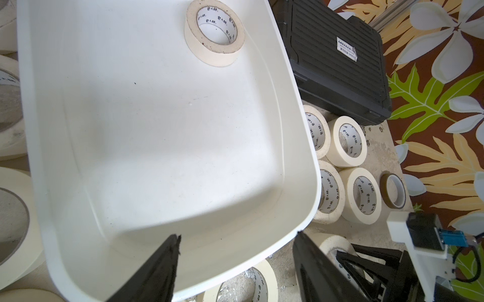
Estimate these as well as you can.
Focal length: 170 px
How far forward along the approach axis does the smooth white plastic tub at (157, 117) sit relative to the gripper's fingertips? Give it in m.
0.206 m.
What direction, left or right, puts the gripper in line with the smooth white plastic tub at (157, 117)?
Left.
